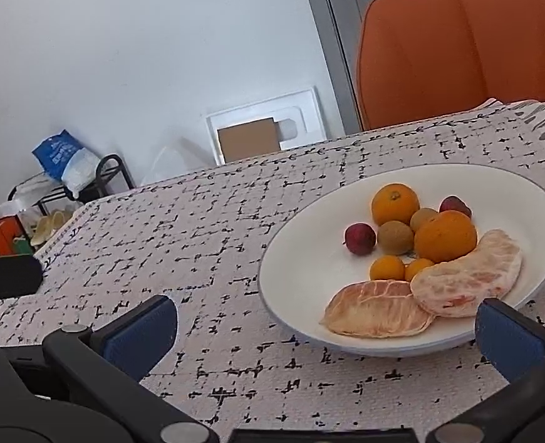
Which one's nearer, pixel (440,375) or pixel (89,24)?
[1] pixel (440,375)
[2] pixel (89,24)
Answer:
1
Camera-to-pixel (283,205) range?
[1] 47.9 cm
[2] 26.5 cm
Answer:
1
So how far away from us is pixel (259,187) in this picture?
[1] 383.8 cm
[2] 53.6 cm
[3] 199.2 cm
[4] 103.4 cm
Answer:
2
